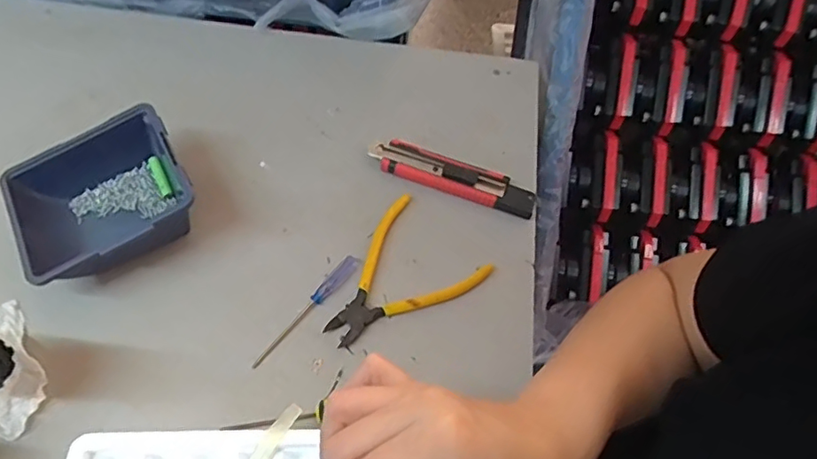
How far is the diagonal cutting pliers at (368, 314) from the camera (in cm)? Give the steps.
Edges: (323, 332), (494, 267)
Physical size parallel to the image plane ≈ 16.0 cm
Apparent size = √((494 - 323)² + (332 - 267)²) = 183 px
Focal length ≈ 570 px
Depth = focal length · physical size / apparent size = 570 · 16.0 / 183 = 49.8 cm
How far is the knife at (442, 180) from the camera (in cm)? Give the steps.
Edges: (369, 148), (535, 203)
Physical size parallel to the image plane ≈ 16.8 cm
Apparent size = √((535 - 369)² + (203 - 148)²) = 175 px
Depth = focal length · physical size / apparent size = 570 · 16.8 / 175 = 54.7 cm
